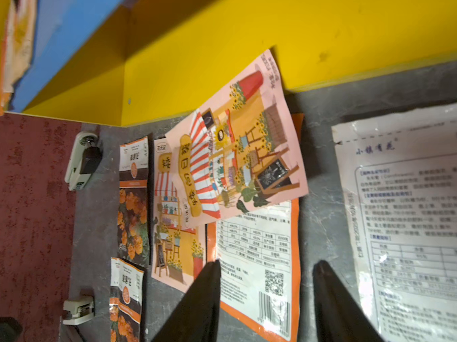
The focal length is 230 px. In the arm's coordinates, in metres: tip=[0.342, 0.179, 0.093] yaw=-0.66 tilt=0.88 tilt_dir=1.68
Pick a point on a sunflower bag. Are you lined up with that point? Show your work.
Sunflower bag: pixel (133, 250)
Going straight down, the gripper lands at: (339, 237)
Offset right in the picture: about -0.313 m
Offset up in the picture: about -0.065 m
Picture right, in the arm's axes = (cos(yaw), sin(yaw)) = (cos(-0.66), sin(-0.66)) = (0.790, -0.613)
Picture up, in the arm's axes = (-sin(yaw), cos(yaw)) = (0.613, 0.790)
Move = offset right * picture right + offset up * picture up = -0.313 * (0.790, -0.613) + (-0.065) * (0.613, 0.790) = (-0.287, 0.141) m
Goal = tip + move = (0.342, 0.179) + (-0.287, 0.141) = (0.055, 0.320) m
Length of the move = sqrt((-0.287)^2 + 0.141^2) = 0.320 m
Lined up (within 0.02 m)? 0.320 >= 0.02, so no
